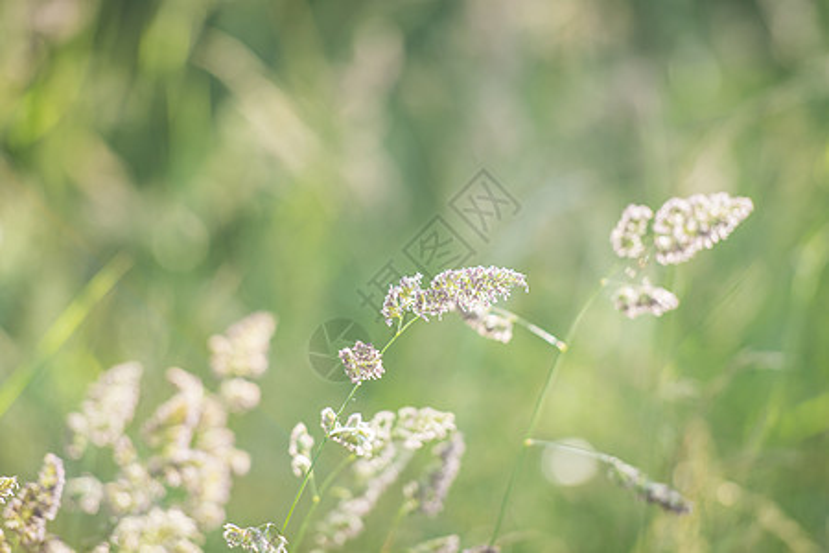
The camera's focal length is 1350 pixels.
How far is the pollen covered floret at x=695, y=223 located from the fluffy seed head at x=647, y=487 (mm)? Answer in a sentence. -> The direct distance between the pollen covered floret at x=695, y=223 and the fluffy seed head at x=647, y=487 works out to 78 millimetres.
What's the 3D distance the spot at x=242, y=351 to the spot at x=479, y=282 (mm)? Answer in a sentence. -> The vector from the spot at x=242, y=351 to the spot at x=479, y=282 has a length of 114 millimetres.
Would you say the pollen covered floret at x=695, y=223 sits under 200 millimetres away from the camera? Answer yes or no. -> no
